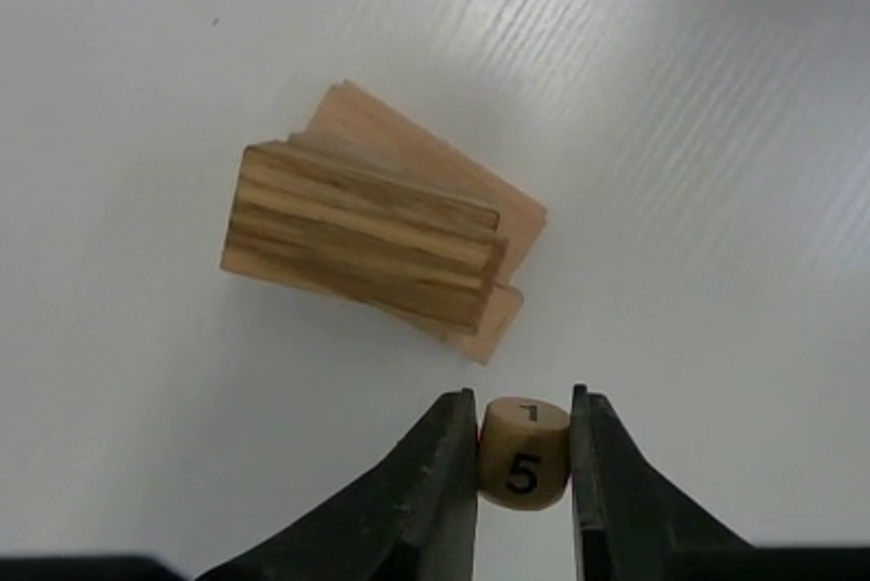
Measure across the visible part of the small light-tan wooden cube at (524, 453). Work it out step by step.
Physical size ≈ 1.1 cm
Edge pixels: (478, 453), (568, 453)
Size in the image = 568 - 478 = 90 px
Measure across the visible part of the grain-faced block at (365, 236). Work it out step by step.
Physical size ≈ 3.1 cm
Edge pixels: (349, 298), (383, 170)
Size in the image = √((383 - 349)² + (298 - 170)²) = 132 px
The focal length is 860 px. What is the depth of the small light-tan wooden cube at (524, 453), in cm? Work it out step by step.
Depth = focal length · physical size / size in the image = 860 · 1.1 / 90 = 10.5 cm
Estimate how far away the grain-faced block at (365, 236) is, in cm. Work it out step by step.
Depth = focal length · physical size / size in the image = 860 · 3.1 / 132 = 20.2 cm
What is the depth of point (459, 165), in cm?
27.1
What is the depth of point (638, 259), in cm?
29.5
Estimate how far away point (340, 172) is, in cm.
19.7
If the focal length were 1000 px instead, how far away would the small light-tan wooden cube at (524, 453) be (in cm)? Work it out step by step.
Depth = focal length · physical size / size in the image = 1000 · 1.1 / 90 = 12.2 cm
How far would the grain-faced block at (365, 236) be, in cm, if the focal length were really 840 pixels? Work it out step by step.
Depth = focal length · physical size / size in the image = 840 · 3.1 / 132 = 19.7 cm
